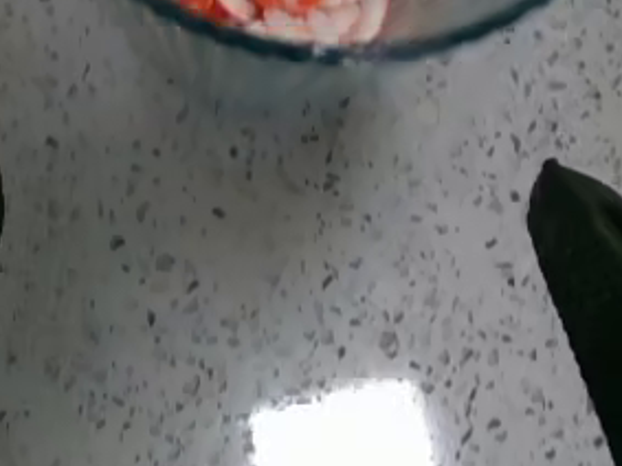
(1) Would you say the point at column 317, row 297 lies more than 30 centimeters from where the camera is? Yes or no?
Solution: no
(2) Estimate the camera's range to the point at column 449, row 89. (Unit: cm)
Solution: 19.8 centimeters, roughly.
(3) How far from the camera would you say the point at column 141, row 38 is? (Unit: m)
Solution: Somewhere near 0.182 meters.
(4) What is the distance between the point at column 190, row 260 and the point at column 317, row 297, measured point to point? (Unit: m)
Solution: About 0.036 meters, straight-line.
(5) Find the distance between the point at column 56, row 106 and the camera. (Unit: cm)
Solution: 17.9 centimeters.
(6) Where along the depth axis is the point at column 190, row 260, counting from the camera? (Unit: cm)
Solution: Around 18.7 centimeters.
